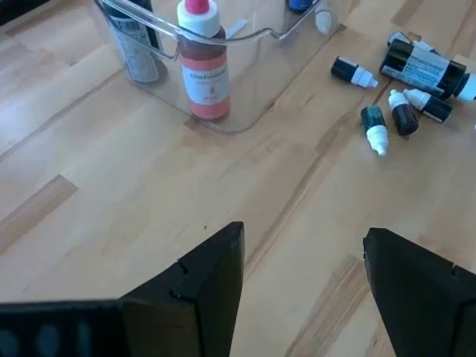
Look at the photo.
> With fingertips that can travel 30 centimetres in a straight line, would the gripper manage to reach the white label near 206,82?
[1] Yes
[2] No
1
> Would the fingertips end up short of the pink-labelled bottle near 203,58 if the gripper moved forward exactly 6 centimetres?
[1] No
[2] Yes
2
> Are the jaws located left of the pink-labelled bottle near 203,58 in this frame?
[1] No
[2] Yes
1
